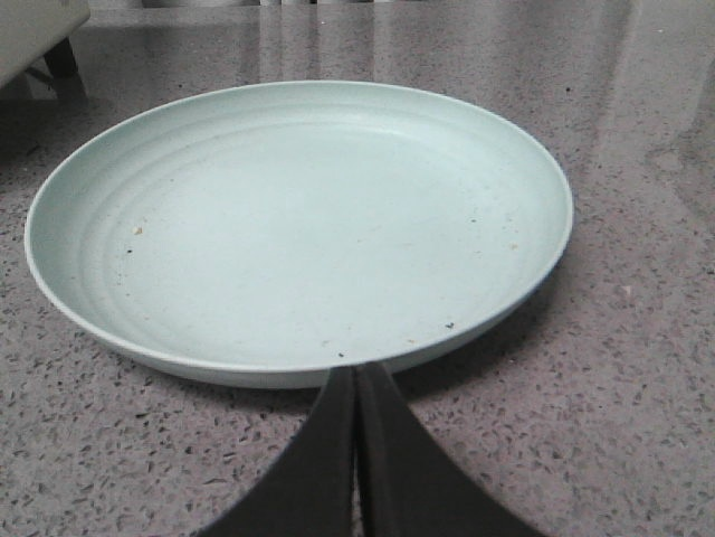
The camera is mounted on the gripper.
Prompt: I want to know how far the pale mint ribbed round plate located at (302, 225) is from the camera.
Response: 23.3 centimeters

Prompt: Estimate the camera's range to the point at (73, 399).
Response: 16.6 centimeters

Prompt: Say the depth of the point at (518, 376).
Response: 17.2 centimeters

